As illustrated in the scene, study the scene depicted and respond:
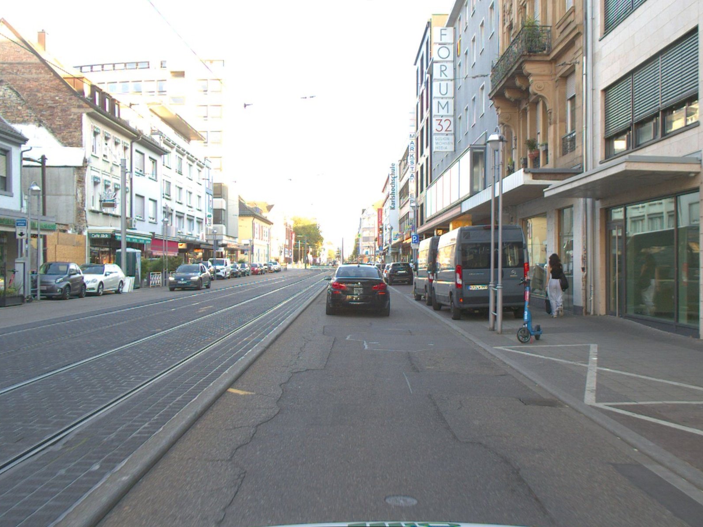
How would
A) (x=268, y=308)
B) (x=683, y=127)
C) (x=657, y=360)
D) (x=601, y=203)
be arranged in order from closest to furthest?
1. (x=657, y=360)
2. (x=683, y=127)
3. (x=601, y=203)
4. (x=268, y=308)

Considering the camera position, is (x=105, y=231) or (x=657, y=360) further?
(x=105, y=231)

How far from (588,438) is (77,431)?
461 cm

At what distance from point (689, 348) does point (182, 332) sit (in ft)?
32.6

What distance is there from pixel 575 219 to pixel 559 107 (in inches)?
165

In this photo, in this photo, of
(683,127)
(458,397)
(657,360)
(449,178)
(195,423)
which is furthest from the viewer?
(449,178)

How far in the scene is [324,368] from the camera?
1046cm

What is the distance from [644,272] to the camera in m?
19.3

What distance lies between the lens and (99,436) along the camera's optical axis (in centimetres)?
607

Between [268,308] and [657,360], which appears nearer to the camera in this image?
[657,360]

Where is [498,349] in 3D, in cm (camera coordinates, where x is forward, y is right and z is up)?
(1331, 276, -154)

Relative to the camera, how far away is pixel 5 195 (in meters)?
33.9

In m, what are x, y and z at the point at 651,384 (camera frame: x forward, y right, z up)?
(9.21, 3.92, -1.50)

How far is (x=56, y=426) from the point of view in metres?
6.42

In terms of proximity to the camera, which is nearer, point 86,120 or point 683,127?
point 683,127

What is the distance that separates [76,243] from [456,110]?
80.2ft

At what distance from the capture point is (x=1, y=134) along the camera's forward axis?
33.0 meters

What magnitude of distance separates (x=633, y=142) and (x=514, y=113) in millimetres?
11314

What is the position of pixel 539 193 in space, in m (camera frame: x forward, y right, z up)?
(22.87, 6.10, 2.16)

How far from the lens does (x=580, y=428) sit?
6.95 meters

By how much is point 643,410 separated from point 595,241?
12392 millimetres

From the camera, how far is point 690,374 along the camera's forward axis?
31.9 feet

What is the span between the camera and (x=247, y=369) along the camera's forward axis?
9881mm
